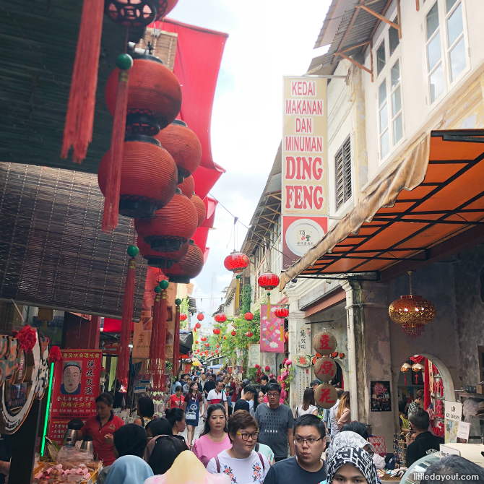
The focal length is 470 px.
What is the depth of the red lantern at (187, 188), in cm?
460.2
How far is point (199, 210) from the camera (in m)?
5.379
